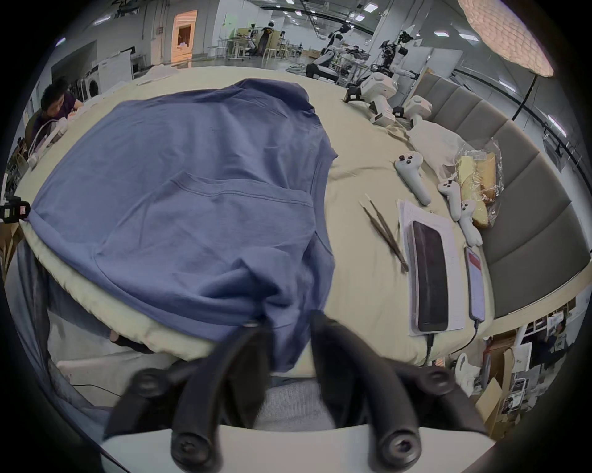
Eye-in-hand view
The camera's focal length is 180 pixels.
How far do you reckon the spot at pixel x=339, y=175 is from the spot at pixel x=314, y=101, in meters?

0.374 meters

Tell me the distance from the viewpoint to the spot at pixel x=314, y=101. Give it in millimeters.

437 millimeters

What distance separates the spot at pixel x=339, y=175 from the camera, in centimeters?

25.7 centimeters

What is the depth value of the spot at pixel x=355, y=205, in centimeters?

23.3 centimeters

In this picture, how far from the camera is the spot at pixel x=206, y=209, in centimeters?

16.7 centimeters

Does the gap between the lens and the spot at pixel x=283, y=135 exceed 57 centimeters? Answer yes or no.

No

